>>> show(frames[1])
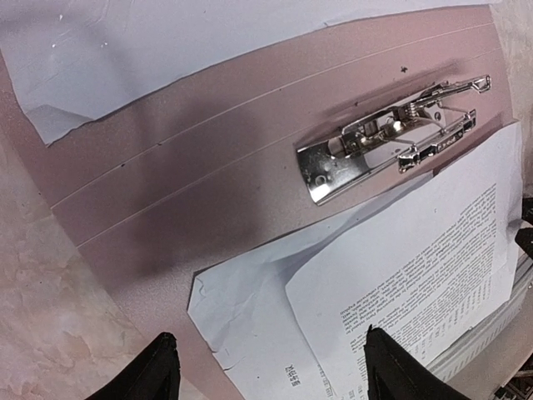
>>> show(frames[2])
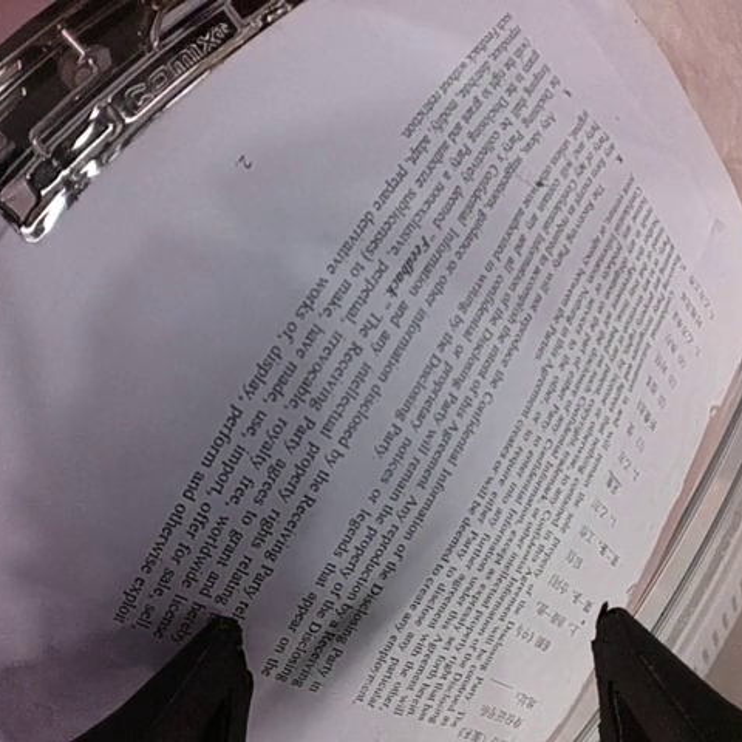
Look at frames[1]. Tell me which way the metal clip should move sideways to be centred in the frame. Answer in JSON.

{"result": "left"}

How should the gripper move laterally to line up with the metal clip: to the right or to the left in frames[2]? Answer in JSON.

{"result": "left"}

